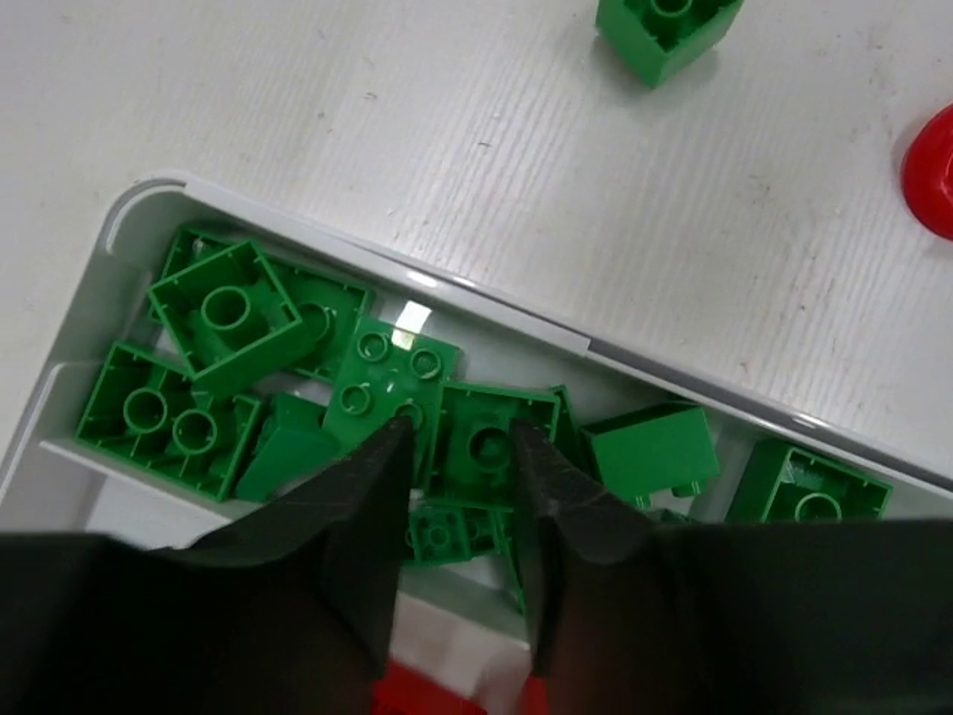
### How far across, left or right, is the tiny green lego near (789, 483) from the jaws?
Approximately 3.8 inches to the right.

### The green lego brick near (146, 416) on the left side of the tool? Reply YES or NO.
YES.

### How far to the left or right of where the gripper is pointing is the white tray near (61, 484)?
Roughly 4.8 inches to the left for the white tray near (61, 484).

